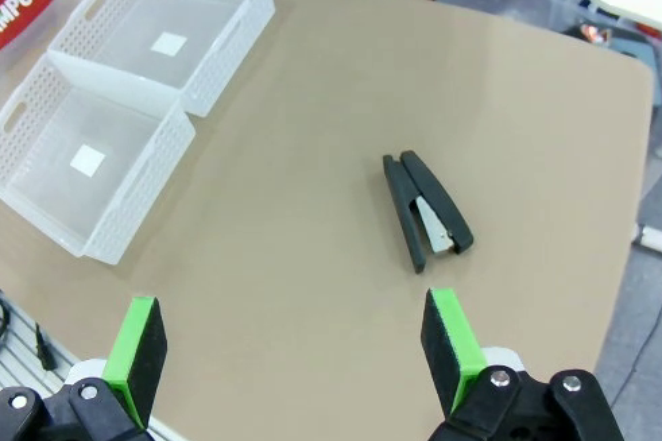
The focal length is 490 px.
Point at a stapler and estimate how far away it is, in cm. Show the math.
Position in the image: (418, 193)
Opposite edges: (398, 215), (449, 198)
Span in the image = √((449 − 398)² + (215 − 198)²) = 54 px
True span ≈ 5.3 cm
Depth = focal length × true span / span in the image = 490 × 5.3 / 54 = 48.1 cm
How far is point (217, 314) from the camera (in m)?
0.49
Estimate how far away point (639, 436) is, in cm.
94.7
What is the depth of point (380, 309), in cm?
44.9
